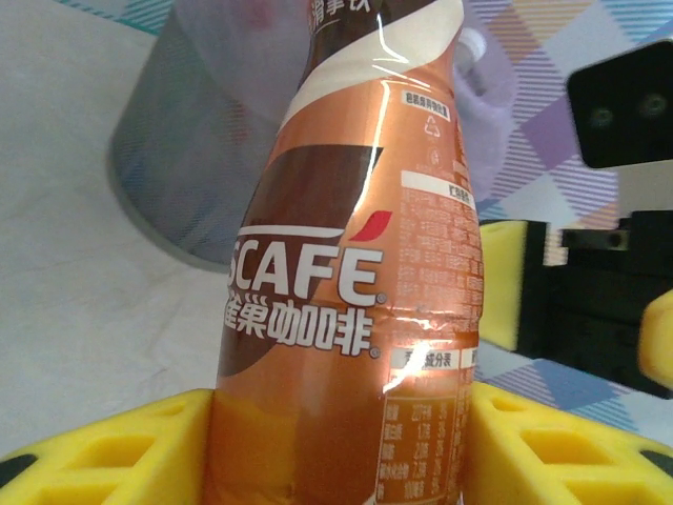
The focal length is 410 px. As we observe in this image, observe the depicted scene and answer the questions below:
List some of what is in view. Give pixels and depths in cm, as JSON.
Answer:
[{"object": "bottle", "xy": [358, 274], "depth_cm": 6.8}]

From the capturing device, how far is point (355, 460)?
2.53 inches

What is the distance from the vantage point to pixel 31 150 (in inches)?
13.65

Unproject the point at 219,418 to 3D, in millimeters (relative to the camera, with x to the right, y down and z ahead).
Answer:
(-21, 31, 77)

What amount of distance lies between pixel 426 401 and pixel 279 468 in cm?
2.6

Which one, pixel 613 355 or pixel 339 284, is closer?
pixel 339 284

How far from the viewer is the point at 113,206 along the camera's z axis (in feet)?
1.230

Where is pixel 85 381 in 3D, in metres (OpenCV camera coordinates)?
(-0.175, 0.091, 0.292)

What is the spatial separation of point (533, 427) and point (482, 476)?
0.012m

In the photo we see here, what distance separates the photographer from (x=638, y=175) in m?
0.159

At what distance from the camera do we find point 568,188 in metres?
0.637

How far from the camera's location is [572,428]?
0.070 meters

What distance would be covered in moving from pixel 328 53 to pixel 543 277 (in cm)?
15.0

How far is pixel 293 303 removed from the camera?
70 millimetres

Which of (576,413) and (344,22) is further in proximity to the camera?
(576,413)

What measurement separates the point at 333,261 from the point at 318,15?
2.29 inches

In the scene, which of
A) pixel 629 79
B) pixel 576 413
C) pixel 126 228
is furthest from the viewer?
pixel 576 413

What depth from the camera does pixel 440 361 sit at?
7.0 cm
